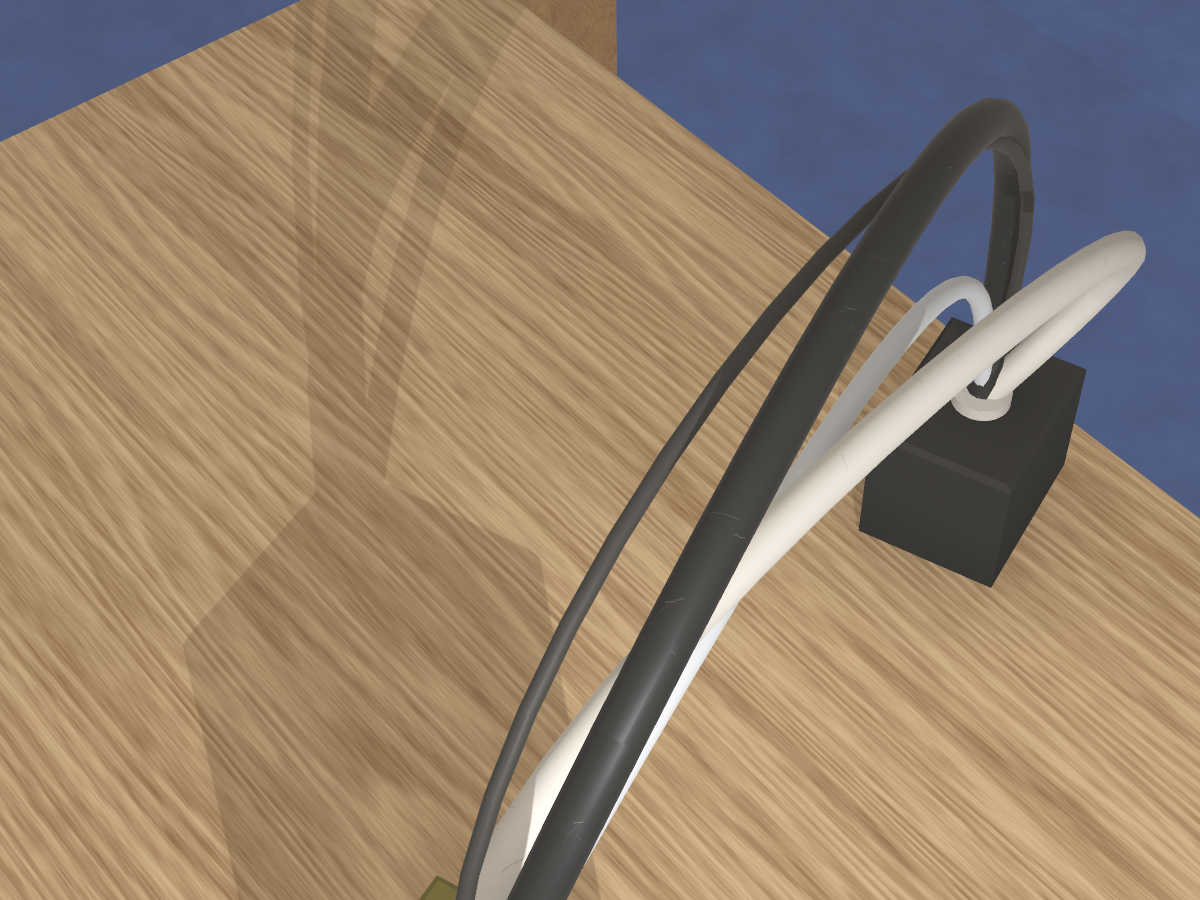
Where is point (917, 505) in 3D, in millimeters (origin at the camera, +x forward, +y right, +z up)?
(776, 118, -21)

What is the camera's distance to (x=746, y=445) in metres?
0.44

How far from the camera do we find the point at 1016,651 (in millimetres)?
769

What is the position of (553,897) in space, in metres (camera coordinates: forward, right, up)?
(0.443, -0.010, -0.095)

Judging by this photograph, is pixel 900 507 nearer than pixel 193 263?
Yes

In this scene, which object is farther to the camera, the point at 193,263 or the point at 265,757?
the point at 193,263

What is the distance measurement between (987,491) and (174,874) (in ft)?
1.03

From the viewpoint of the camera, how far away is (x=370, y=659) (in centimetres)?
77.0

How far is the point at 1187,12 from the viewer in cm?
209.6

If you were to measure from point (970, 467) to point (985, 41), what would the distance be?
1403 millimetres

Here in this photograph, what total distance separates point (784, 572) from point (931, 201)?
314 millimetres

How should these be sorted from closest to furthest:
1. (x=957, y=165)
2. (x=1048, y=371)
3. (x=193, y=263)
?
(x=957, y=165) → (x=1048, y=371) → (x=193, y=263)

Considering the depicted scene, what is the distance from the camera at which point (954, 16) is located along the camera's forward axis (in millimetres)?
2097

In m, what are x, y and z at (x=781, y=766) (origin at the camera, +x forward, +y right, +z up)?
(0.737, 0.064, -0.112)

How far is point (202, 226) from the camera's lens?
0.93 meters

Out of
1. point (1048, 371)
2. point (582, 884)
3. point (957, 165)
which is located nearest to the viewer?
point (957, 165)

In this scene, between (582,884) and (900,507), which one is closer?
(582,884)

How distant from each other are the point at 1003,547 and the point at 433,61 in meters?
0.39

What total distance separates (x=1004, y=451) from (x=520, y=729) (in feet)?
1.15

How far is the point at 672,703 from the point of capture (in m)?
0.50

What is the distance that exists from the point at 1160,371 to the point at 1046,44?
17.62 inches

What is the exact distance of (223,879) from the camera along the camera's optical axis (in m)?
0.71

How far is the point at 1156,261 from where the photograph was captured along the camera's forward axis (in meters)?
1.86
